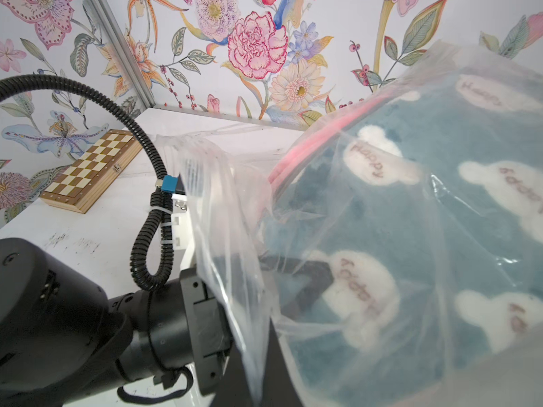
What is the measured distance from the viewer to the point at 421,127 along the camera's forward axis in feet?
0.688

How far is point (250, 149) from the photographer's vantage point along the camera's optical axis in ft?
1.751

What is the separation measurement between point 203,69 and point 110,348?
2.104 ft

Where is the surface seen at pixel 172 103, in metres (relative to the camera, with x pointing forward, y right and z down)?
(0.729, -0.332, -0.312)

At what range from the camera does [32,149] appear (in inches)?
20.82

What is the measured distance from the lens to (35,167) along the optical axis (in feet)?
1.781

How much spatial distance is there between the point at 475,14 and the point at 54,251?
2.697 feet

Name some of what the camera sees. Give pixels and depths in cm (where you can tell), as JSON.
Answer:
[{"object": "folded wooden chessboard", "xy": [91, 169], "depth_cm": 51.1}, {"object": "fleece", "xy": [466, 211]}]

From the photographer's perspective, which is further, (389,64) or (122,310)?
(389,64)

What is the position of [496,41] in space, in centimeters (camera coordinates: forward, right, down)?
(38.0, 35.5, -23.9)

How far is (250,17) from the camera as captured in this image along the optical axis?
0.474m

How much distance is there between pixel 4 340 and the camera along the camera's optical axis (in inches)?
3.24

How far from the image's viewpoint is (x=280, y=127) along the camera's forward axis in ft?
1.985

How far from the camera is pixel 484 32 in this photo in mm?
377

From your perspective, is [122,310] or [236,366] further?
[122,310]

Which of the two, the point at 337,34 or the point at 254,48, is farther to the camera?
the point at 254,48

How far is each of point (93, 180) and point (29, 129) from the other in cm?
23.7

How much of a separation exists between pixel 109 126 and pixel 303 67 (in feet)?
2.046
